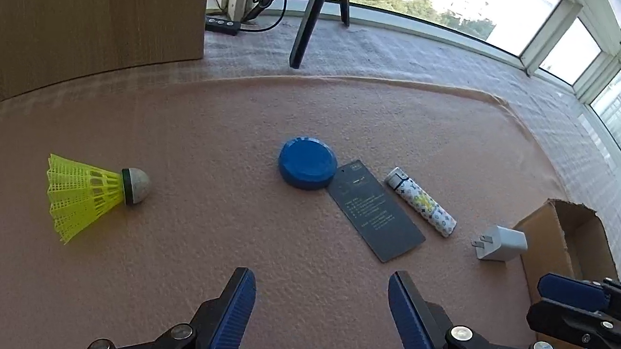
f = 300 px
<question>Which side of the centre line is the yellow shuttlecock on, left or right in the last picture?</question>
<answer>left</answer>
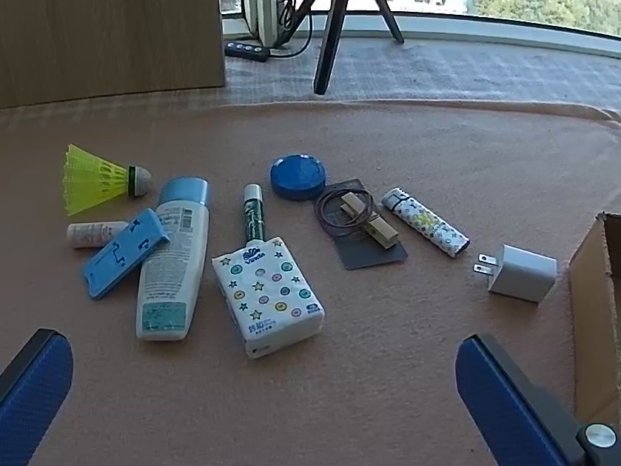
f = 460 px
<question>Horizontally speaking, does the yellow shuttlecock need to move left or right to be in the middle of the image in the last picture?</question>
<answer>right</answer>
